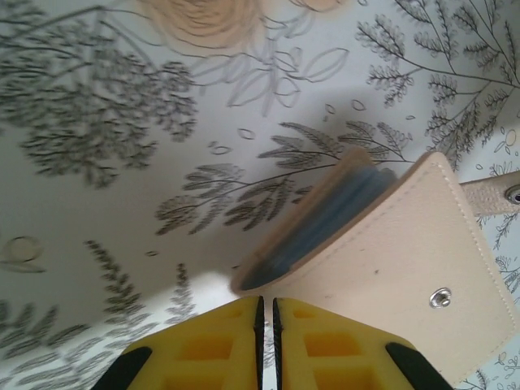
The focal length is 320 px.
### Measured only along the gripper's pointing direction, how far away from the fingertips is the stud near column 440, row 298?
~1.5 cm

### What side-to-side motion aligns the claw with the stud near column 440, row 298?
right: 6.2 cm

